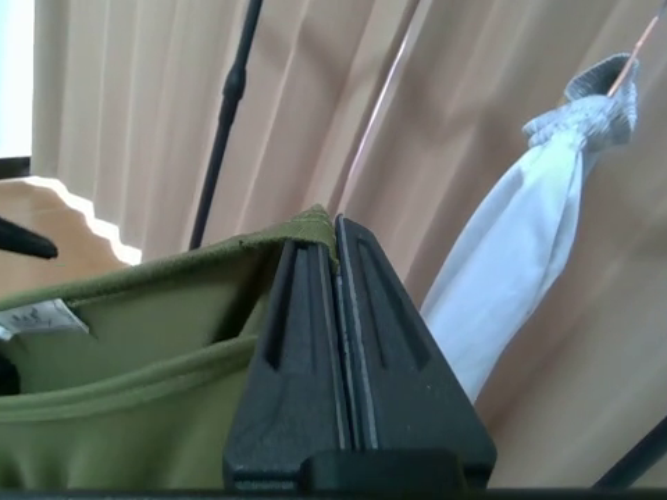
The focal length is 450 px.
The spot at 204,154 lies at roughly 116.7 centimeters from the camera.
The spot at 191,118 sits 116.1 centimeters from the camera.
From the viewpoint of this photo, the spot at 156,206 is 131.8 centimeters away.
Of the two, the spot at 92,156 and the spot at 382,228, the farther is the spot at 92,156.
